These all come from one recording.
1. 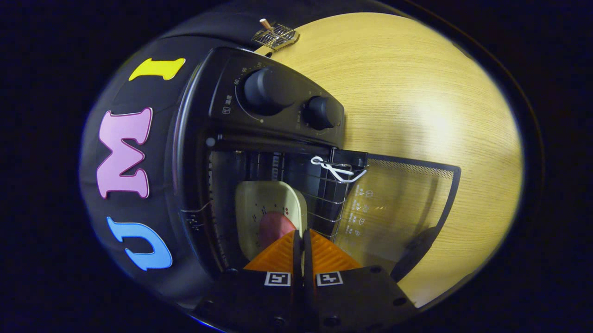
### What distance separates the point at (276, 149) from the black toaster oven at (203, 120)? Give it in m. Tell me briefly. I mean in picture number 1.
That's roughly 0.065 m.

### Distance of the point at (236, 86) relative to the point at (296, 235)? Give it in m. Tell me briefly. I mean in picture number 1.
Estimated: 0.149 m.

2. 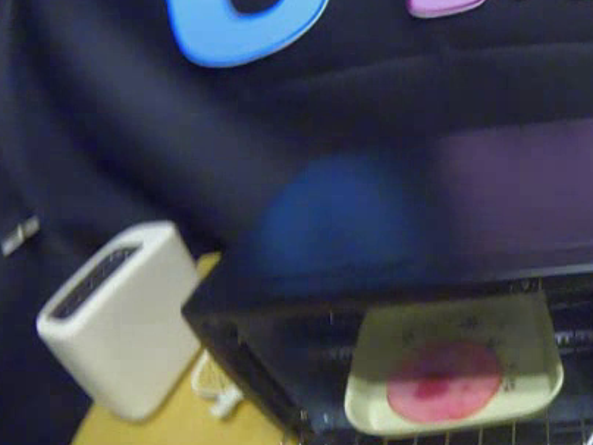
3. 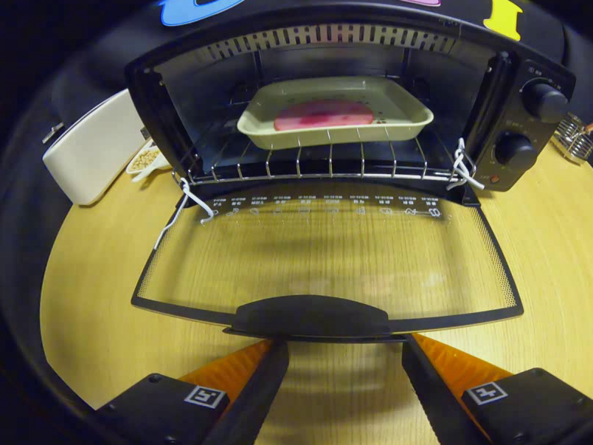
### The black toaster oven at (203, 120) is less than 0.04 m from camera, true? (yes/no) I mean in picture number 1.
No.

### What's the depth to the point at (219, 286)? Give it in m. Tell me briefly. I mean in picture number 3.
Its depth is about 0.187 m.

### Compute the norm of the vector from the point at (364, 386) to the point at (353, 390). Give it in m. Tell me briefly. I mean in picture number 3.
My estimate is 0.008 m.

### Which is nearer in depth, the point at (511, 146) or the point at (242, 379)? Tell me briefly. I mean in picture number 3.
Going with the point at (242, 379).

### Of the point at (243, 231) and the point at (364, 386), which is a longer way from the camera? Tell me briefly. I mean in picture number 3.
The point at (243, 231) is the more distant one.

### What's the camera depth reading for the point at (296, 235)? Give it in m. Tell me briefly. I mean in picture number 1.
The point at (296, 235) sits about 0.135 m away.

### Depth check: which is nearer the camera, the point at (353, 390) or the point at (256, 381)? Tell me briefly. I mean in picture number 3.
The point at (256, 381) is closer to the camera.

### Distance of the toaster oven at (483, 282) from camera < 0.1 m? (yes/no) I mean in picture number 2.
No.

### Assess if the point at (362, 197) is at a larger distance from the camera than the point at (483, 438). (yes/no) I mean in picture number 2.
Yes.

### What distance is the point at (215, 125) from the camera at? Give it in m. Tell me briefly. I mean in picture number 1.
About 0.075 m from the camera.

